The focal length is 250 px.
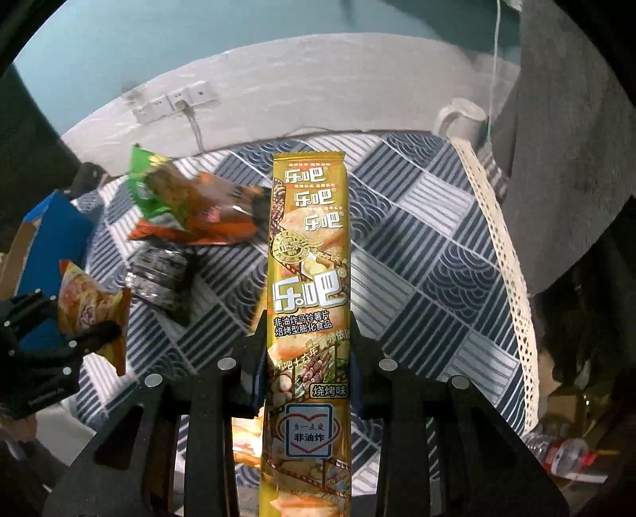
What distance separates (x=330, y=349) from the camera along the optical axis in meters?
0.090

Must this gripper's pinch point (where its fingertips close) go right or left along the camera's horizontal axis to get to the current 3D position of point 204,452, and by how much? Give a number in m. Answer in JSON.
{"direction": "left", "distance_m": 0.026}

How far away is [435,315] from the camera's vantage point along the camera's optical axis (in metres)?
0.215

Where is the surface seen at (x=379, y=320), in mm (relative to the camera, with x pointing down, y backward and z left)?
(61, -225, -69)

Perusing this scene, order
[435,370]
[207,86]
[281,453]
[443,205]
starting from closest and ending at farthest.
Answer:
1. [281,453]
2. [435,370]
3. [443,205]
4. [207,86]

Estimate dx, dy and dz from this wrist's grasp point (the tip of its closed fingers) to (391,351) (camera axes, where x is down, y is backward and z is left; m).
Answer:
(0.051, -0.081, -0.077)

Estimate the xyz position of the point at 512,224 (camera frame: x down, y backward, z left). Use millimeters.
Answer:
(-41, -221, -252)

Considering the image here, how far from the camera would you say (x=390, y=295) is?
23.4cm

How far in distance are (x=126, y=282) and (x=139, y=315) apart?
0.043m

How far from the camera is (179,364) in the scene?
8.67 inches

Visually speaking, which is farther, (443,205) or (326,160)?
(443,205)

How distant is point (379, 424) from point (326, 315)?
158 mm

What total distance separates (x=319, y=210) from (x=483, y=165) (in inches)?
12.80

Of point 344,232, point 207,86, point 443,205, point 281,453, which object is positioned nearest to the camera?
point 281,453

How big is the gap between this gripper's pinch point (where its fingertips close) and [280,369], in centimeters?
4.4

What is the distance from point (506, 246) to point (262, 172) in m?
0.312

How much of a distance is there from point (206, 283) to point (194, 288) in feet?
0.056

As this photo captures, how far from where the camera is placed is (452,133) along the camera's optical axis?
585 millimetres

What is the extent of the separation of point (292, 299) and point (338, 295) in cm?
1.9

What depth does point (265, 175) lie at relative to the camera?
30.1cm

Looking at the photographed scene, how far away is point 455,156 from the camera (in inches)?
10.68

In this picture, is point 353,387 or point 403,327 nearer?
point 353,387

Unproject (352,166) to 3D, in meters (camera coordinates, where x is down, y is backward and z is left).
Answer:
(-0.117, -0.296, -0.057)

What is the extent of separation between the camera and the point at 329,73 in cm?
58.9

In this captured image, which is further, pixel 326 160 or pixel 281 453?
pixel 326 160

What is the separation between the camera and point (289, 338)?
0.092m

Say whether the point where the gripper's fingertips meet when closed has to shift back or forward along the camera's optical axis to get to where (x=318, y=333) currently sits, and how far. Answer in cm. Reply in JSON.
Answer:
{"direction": "back", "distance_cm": 3.7}
